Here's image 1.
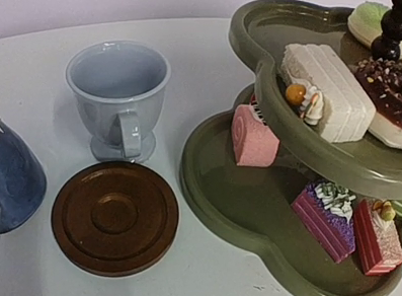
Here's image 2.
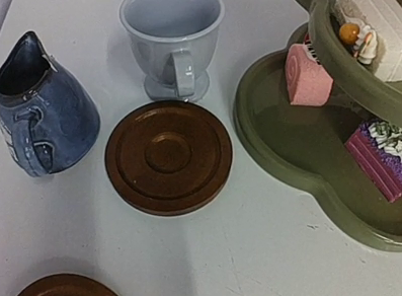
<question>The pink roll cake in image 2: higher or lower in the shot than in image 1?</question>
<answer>Higher</answer>
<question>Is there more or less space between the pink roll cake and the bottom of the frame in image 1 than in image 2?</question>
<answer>Less</answer>
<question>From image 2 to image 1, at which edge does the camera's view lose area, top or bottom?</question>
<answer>Bottom</answer>
